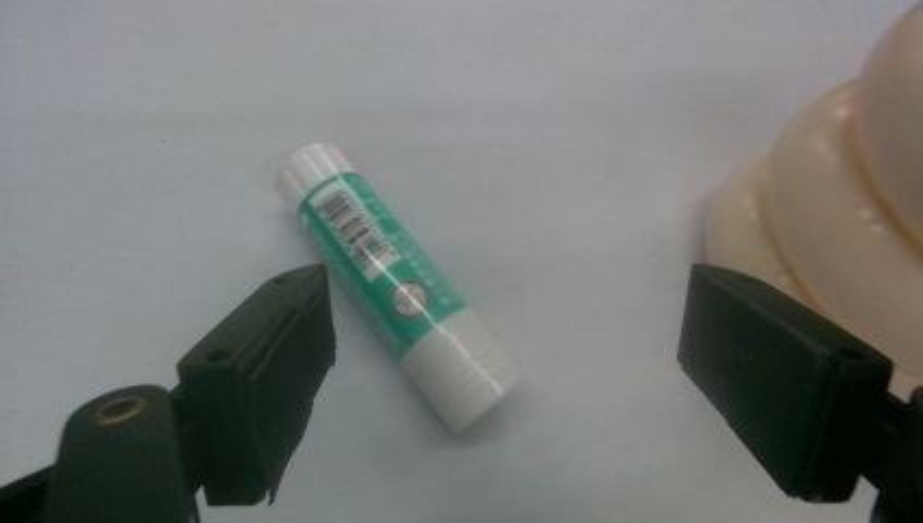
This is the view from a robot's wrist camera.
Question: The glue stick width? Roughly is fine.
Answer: Side to side, the width of the glue stick is about 23 millimetres.

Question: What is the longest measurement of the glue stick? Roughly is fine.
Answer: Judging from the image, the glue stick is about 96 millimetres long.

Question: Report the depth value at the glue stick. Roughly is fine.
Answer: The estimated depth of the glue stick from the camera is 125 millimetres.

